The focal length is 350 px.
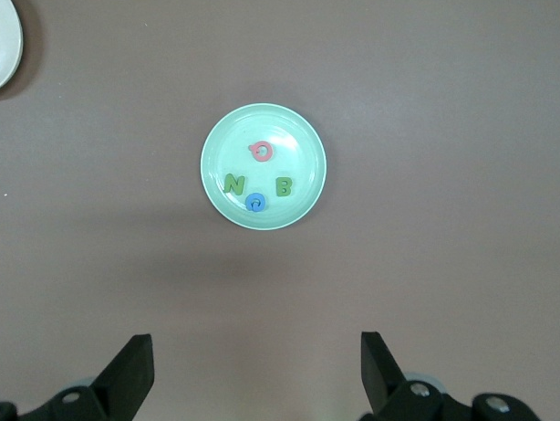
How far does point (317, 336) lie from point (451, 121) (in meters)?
0.423

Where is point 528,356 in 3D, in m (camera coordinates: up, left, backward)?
(-0.257, -0.438, -0.615)

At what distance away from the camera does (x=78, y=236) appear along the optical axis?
610 millimetres

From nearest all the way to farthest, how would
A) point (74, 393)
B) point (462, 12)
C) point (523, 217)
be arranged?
point (74, 393) → point (462, 12) → point (523, 217)

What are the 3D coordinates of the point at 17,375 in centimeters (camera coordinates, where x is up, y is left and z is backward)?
(-31.0, 49.2, -65.8)

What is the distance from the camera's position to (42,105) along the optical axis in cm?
57.6

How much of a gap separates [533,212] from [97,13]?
77.2 centimetres

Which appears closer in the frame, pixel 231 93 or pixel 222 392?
pixel 231 93

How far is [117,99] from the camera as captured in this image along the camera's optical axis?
57.1 cm

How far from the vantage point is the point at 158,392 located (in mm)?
653

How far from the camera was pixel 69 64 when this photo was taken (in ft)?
1.854

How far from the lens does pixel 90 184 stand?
594mm

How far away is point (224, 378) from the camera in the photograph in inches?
25.32

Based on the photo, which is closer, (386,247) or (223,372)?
(386,247)

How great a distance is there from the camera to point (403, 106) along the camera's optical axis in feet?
1.829

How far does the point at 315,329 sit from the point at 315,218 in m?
0.198

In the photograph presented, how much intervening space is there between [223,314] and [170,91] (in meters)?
0.387
